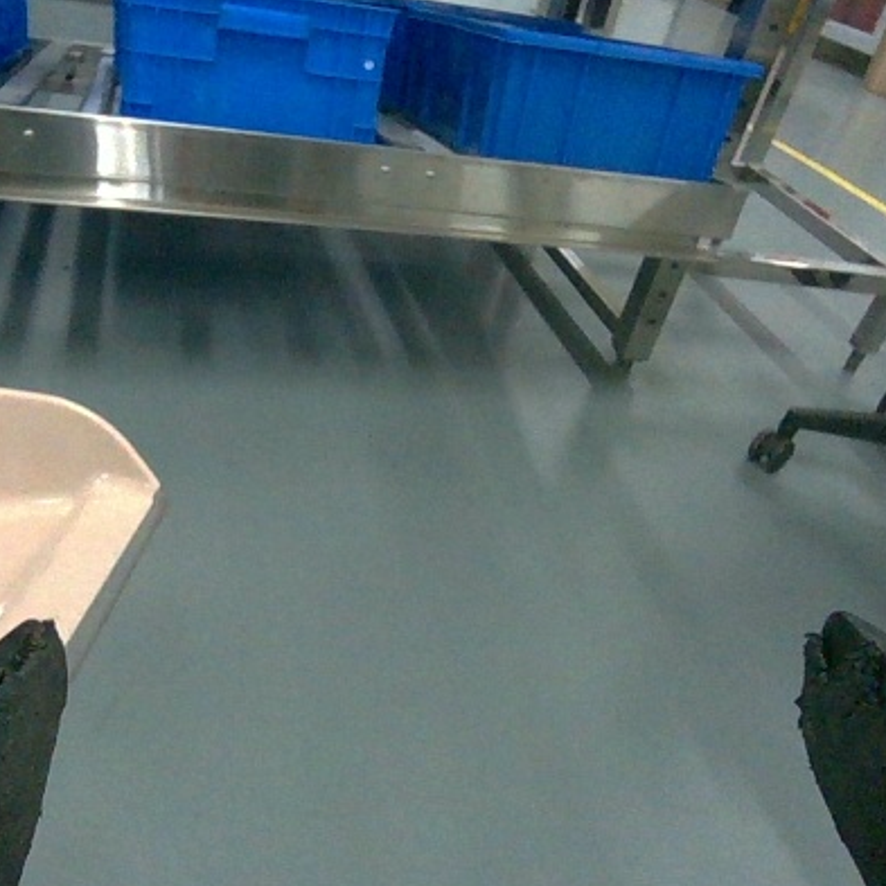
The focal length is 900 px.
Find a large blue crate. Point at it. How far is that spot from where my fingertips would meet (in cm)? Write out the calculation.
Where the fingertips would meet: pixel (414, 684), depth ≈ 10.1 cm
Large blue crate: pixel (215, 52), depth ≈ 107.0 cm
Forward = object depth − fingertip depth = 107.0 − 10.1 = 96.9 cm
Right of the fingertips ≈ -15.1 cm
Down from the fingertips ≈ -53.7 cm
Total distance = √(forward² + right² + down²) = √(96.9² + (-15.1)² + (-53.7)²) = 111.8 cm
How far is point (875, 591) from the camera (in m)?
1.240
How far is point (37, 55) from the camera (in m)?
1.636
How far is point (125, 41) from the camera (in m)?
1.026
